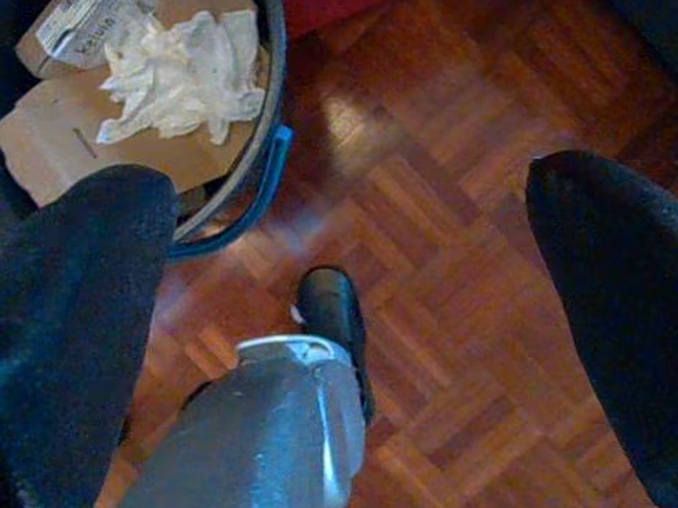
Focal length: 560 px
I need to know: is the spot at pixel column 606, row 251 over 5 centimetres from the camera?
yes
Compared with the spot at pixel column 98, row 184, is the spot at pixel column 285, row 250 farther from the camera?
yes
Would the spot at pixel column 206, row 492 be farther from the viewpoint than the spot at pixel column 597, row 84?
no
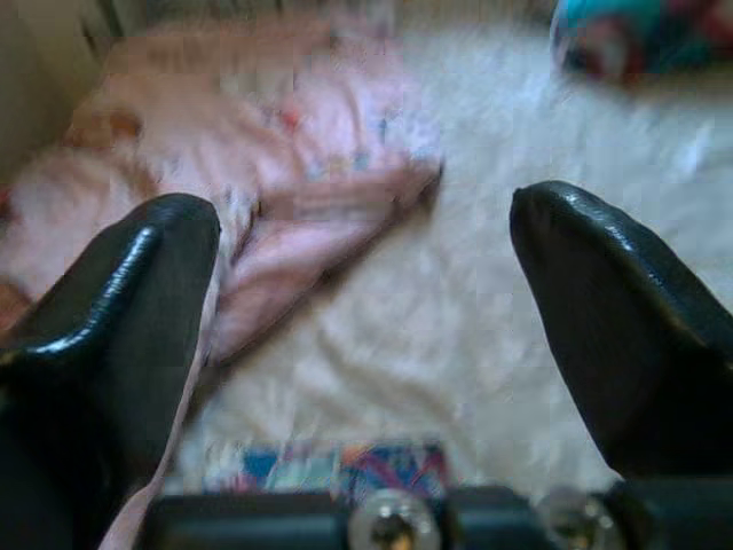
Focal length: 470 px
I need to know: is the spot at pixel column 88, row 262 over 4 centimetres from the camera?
yes
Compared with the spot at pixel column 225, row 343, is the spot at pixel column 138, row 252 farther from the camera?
no
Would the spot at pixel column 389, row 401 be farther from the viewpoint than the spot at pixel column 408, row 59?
no
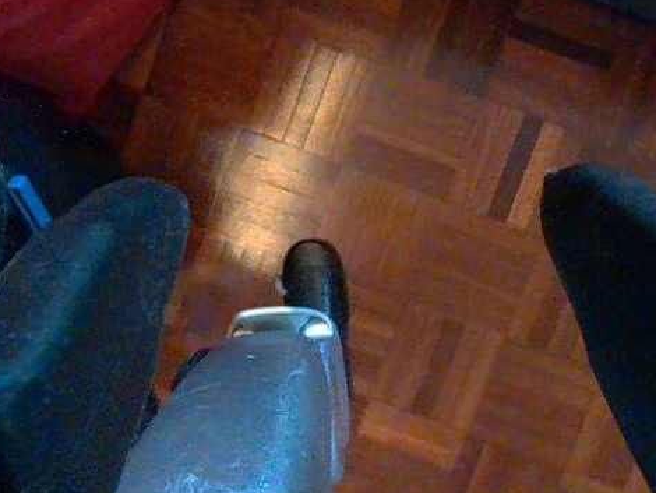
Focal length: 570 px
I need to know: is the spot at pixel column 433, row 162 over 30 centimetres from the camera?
yes
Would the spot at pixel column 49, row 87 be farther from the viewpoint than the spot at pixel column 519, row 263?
no
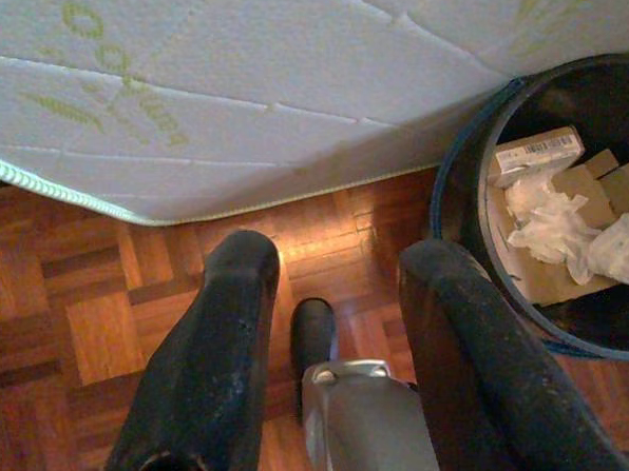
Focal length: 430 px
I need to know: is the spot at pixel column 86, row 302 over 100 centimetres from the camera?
no
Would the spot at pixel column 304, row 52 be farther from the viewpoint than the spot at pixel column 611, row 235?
no
